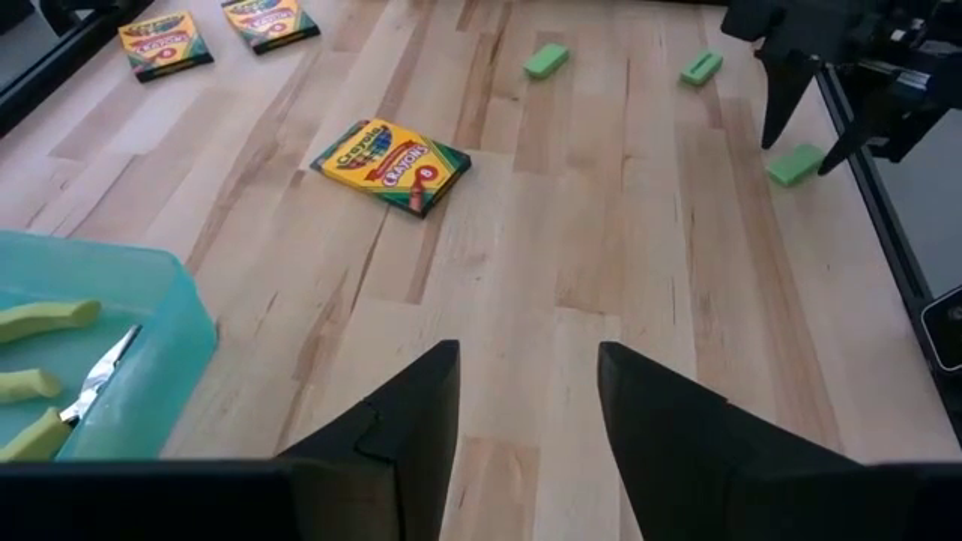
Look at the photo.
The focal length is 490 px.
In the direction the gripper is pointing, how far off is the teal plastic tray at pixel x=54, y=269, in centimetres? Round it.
18 centimetres.
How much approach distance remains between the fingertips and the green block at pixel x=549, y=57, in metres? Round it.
0.42 metres.
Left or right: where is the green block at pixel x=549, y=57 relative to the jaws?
Right.
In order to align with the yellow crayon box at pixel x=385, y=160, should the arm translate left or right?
Left.
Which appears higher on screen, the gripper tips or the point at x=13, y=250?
The point at x=13, y=250.
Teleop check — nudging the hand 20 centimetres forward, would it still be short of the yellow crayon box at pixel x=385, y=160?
Yes.
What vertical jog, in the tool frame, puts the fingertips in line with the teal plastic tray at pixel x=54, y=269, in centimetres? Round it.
4 centimetres down.
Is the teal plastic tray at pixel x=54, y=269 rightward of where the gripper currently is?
No.
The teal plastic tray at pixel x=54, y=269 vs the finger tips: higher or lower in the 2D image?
Higher.
